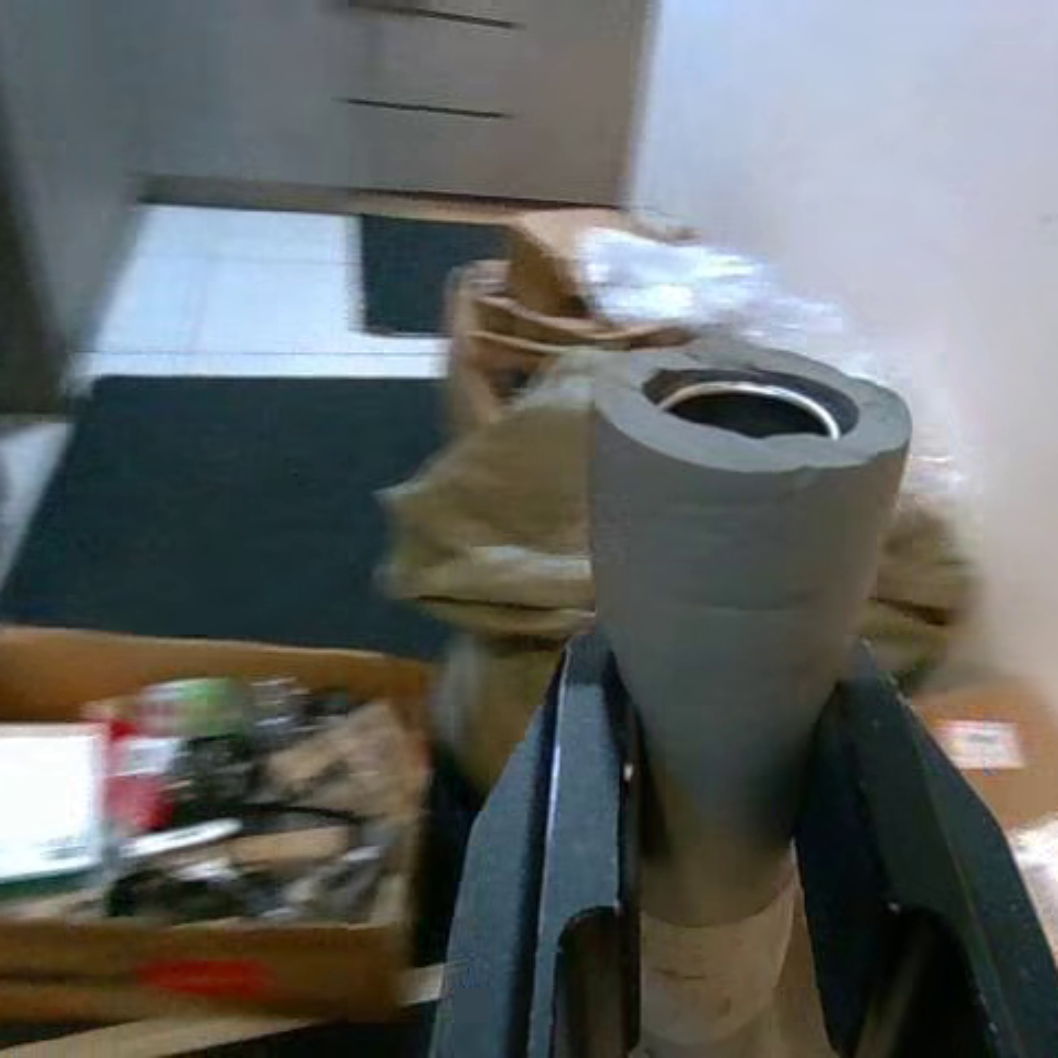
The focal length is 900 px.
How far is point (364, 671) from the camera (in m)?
0.982
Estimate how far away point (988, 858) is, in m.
0.072
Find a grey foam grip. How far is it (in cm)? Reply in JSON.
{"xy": [735, 541], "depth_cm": 6.8}
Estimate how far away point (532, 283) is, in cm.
129.1
